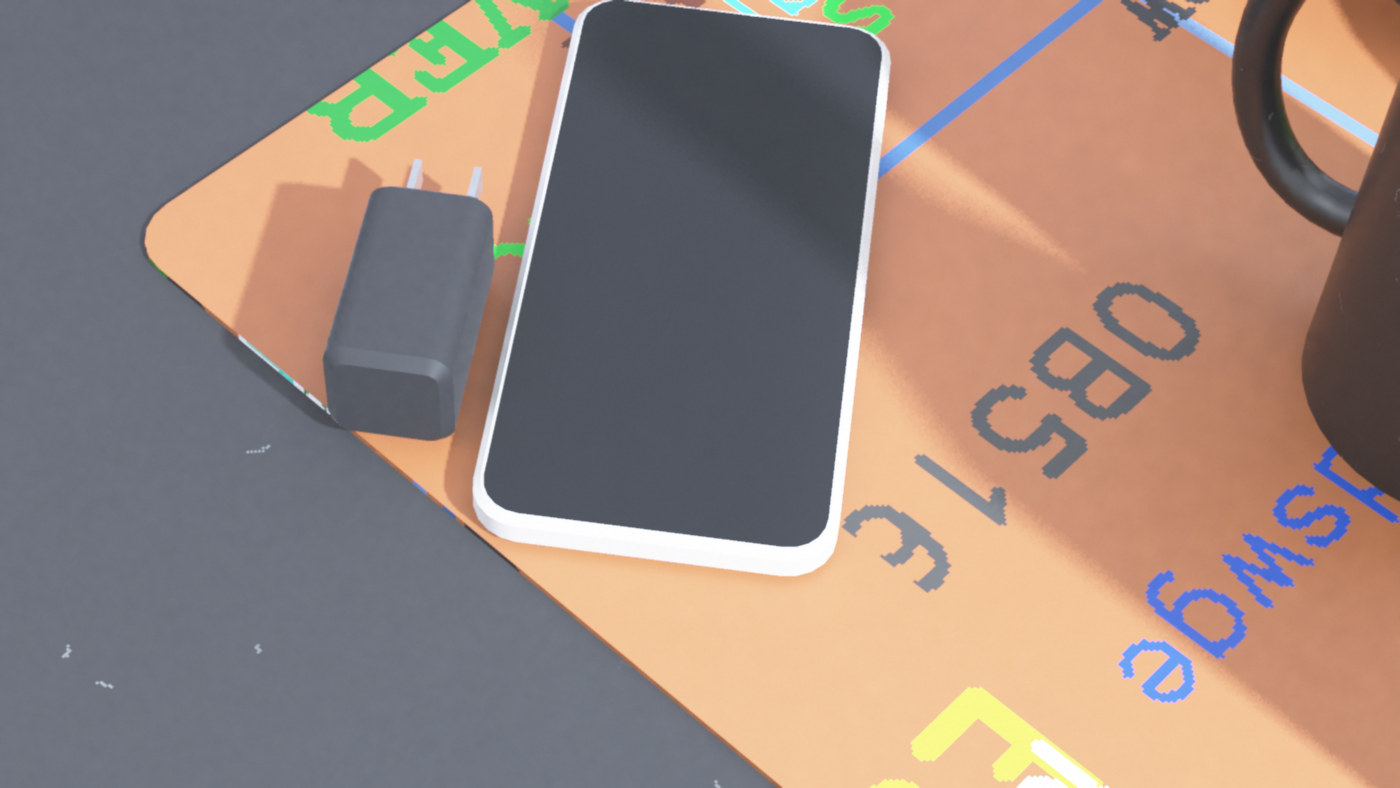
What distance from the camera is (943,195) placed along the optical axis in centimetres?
56.1

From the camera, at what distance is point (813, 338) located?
52.4 cm

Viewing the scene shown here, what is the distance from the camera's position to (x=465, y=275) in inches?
20.02

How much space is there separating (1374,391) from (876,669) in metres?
0.112

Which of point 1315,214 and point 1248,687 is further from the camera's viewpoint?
point 1315,214

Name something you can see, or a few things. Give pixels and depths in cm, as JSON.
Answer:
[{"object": "charger", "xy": [410, 311], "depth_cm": 50.1}]

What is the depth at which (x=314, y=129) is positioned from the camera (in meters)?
0.565

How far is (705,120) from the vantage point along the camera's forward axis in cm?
56.0

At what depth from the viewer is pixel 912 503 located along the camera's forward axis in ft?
1.671

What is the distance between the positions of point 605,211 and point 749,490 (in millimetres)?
77

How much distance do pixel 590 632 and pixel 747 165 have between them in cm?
11.7

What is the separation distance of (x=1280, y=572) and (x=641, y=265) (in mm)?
143

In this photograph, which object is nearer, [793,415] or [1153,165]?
[793,415]

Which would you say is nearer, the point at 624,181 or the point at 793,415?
the point at 793,415

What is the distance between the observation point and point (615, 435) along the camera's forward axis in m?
0.506

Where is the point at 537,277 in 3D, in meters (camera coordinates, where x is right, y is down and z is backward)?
(-0.033, -0.024, -0.530)

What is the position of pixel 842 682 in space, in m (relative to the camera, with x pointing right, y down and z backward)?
(0.027, 0.054, -0.483)

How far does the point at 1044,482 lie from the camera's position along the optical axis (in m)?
0.514
